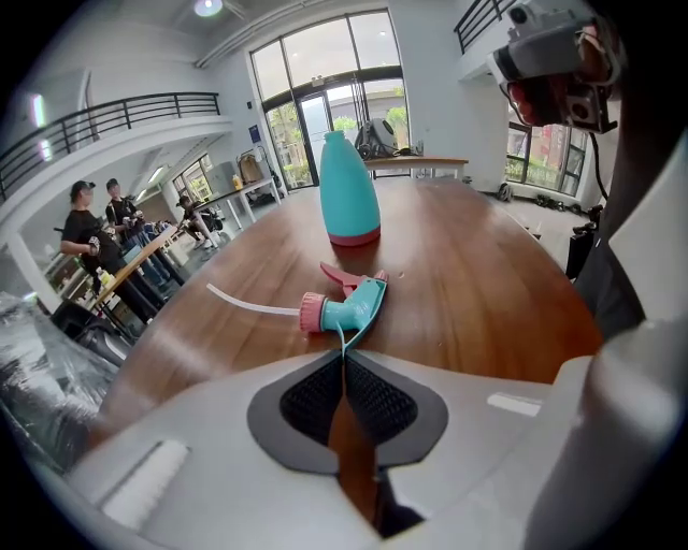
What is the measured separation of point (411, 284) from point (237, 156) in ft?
18.72

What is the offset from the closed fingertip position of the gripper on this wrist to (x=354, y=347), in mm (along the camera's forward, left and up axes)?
(7, 0, -6)

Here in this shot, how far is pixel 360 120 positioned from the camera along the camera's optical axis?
9.827ft

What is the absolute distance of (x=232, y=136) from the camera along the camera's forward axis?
3242mm

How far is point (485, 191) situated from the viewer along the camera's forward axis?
2959 millimetres

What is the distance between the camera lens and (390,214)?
295 mm

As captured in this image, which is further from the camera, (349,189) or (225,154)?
(225,154)

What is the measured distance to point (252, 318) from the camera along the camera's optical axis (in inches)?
6.01

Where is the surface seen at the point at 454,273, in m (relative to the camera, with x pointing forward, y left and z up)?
(0.153, -0.117, -0.004)

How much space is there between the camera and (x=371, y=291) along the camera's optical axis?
0.453ft

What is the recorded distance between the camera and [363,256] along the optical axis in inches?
8.04

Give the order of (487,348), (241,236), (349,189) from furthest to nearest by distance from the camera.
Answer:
(241,236) > (349,189) > (487,348)

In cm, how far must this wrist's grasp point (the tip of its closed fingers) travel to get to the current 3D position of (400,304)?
5.6

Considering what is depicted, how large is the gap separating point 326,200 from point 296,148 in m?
4.86

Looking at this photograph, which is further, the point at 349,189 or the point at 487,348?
the point at 349,189

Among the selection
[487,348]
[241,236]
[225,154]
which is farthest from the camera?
[225,154]

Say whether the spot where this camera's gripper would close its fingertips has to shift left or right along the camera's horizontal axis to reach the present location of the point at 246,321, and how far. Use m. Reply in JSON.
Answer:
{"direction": "left", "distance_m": 0.108}

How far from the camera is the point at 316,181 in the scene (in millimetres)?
4153

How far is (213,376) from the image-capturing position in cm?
10.5

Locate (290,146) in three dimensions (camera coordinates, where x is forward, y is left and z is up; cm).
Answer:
(364.7, 141.6, 332.4)

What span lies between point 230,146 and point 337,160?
5.72m

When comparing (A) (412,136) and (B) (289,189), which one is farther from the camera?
(B) (289,189)

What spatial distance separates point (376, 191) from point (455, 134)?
161.12 inches

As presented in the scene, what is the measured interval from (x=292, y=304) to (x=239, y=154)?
559.4 cm

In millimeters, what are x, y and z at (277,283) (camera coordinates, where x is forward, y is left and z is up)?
(191, 81, -16)

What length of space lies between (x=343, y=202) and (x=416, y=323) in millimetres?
160

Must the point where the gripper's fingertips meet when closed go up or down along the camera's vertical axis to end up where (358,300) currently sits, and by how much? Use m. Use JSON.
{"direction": "up", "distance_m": 0.028}
